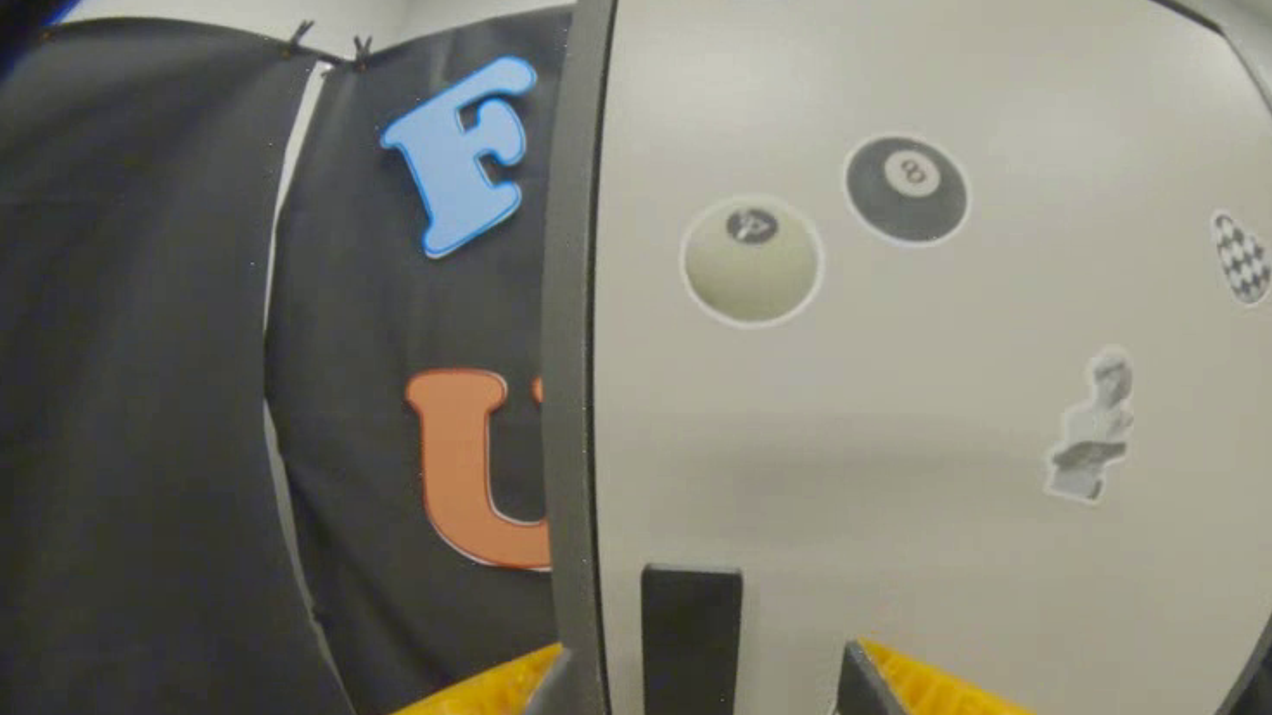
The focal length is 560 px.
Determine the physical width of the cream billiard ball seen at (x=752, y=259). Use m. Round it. About 0.05 metres, judging by the image.
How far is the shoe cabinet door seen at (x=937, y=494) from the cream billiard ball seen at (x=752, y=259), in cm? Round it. Roughly 12 centimetres.
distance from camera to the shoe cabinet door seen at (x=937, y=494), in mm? The shoe cabinet door seen at (x=937, y=494) sits about 195 millimetres away.
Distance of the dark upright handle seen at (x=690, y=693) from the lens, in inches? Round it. It's roughly 9 inches from the lens.
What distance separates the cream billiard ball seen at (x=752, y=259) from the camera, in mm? The cream billiard ball seen at (x=752, y=259) sits about 187 millimetres away.
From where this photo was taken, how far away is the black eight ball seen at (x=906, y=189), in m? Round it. The black eight ball seen at (x=906, y=189) sits about 0.17 metres away.
